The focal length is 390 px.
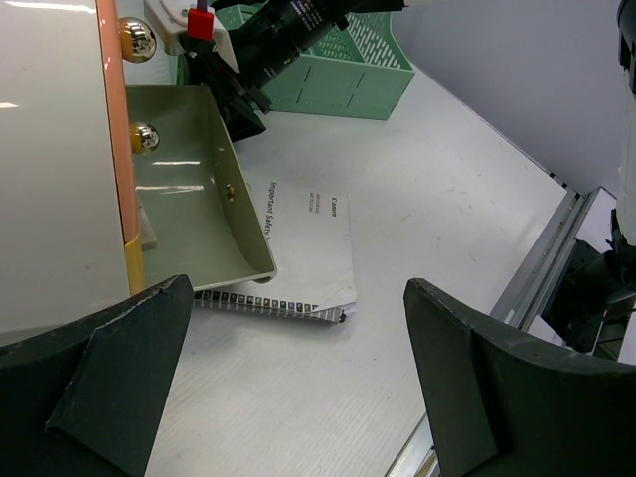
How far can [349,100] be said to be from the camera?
1.861ft

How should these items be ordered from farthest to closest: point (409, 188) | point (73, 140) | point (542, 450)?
point (409, 188) > point (73, 140) > point (542, 450)

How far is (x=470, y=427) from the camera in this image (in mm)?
89

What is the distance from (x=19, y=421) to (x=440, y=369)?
96 mm

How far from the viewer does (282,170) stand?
490mm

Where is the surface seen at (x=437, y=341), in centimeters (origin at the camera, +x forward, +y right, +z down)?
(11.2, 3.7, 2.8)

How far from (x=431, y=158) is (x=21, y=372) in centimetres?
61.2

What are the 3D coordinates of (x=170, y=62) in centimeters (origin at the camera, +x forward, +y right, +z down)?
(50.7, -18.4, -23.6)

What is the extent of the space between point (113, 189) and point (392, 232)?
37.5 centimetres

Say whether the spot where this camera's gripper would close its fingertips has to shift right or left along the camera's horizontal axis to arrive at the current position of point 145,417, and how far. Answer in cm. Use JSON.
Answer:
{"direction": "left", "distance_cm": 4.2}

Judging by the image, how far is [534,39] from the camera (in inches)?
26.37

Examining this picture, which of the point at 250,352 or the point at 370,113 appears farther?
the point at 370,113

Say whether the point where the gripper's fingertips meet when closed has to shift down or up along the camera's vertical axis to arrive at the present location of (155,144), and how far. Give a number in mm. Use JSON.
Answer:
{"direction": "up", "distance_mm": 86}

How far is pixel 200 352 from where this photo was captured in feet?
1.113

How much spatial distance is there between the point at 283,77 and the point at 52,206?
399 mm

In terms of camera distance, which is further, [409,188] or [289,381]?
[409,188]

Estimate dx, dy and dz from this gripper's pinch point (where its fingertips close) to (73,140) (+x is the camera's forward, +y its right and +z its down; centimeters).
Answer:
(0.5, -9.0, -5.7)

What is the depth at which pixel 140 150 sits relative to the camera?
27.1 cm

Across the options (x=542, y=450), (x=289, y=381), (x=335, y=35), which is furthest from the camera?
(x=335, y=35)

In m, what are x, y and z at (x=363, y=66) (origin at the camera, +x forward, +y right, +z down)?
(0.521, 0.071, -0.236)

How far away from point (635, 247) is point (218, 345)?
0.477 m

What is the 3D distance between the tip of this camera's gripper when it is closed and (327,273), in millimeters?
260

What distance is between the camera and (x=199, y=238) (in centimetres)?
37.5

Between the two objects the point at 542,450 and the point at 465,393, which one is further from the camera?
the point at 465,393

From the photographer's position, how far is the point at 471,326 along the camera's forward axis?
0.094 metres

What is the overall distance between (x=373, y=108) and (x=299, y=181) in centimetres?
19.9

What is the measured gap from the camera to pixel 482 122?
0.722 meters
